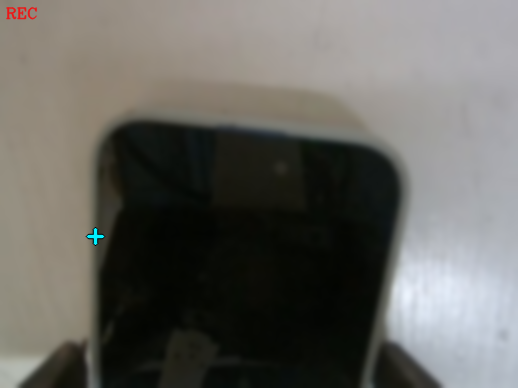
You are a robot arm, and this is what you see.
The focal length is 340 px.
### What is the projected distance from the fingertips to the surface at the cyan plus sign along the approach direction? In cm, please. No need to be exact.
1

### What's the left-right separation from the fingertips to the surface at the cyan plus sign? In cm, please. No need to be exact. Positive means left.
4

